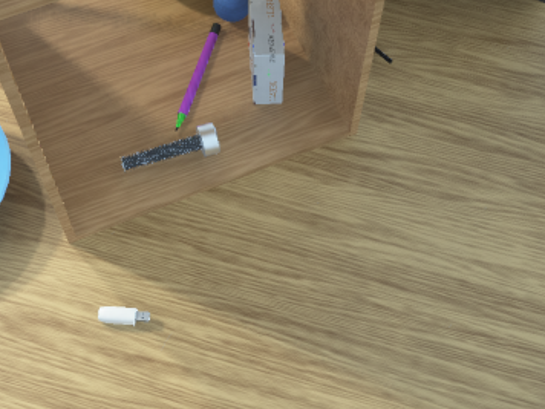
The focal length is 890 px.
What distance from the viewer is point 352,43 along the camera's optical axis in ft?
2.569

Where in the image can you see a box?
(267,48)

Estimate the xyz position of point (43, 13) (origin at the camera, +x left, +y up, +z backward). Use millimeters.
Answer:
(240, 201, -934)

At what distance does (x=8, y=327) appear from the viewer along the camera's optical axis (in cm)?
78.3

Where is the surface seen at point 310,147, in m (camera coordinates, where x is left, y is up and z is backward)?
(-0.036, 0.055, -0.868)

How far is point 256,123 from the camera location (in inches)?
34.55

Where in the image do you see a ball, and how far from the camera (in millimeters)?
[231,2], 901 millimeters

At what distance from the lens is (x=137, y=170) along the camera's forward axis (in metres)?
0.850

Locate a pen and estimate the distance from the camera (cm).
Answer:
(198, 74), 89.1 cm

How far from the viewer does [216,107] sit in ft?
2.902

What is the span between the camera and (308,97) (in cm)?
89.3

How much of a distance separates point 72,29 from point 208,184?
23.3 centimetres

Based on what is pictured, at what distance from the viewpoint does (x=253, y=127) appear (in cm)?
87.5

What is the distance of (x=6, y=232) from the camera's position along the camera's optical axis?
0.826 m
